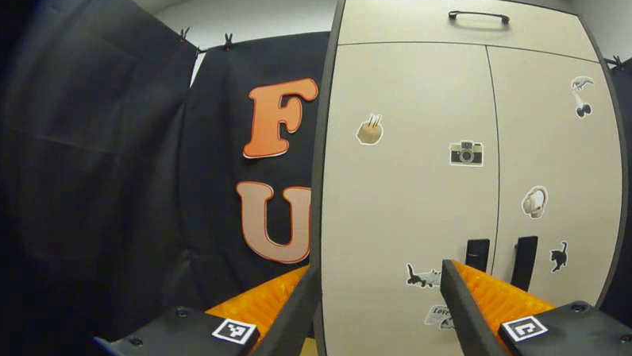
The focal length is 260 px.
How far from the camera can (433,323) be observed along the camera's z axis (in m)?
0.310

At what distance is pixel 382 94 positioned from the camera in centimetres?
35.7

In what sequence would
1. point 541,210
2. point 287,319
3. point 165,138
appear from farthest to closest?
1. point 165,138
2. point 541,210
3. point 287,319

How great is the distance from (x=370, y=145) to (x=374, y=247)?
0.168 metres

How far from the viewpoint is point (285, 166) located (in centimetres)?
86.8

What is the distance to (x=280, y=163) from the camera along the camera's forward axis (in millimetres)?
875

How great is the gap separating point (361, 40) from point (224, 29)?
1654mm

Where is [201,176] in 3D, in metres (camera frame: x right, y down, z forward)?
(-0.447, 0.006, 0.912)

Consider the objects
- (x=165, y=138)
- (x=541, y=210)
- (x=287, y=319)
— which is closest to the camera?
(x=287, y=319)

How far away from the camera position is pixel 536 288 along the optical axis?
0.805 feet

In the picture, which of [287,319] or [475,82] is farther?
[475,82]

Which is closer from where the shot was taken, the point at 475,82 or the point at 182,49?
the point at 475,82

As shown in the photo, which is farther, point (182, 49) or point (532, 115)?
point (182, 49)

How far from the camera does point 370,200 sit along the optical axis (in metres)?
0.352

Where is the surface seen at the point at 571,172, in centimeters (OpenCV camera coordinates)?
(37.2, 0.6, 23.4)

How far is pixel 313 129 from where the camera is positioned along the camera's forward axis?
0.849 meters

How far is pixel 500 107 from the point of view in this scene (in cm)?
28.7

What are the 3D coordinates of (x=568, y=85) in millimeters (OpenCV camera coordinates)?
(412, -168, 236)

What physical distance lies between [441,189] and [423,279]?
154mm

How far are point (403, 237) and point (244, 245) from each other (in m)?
0.737

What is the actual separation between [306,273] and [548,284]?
15.18 inches

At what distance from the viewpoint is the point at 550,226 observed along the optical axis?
0.804 ft

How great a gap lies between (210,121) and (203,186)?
28.2 centimetres
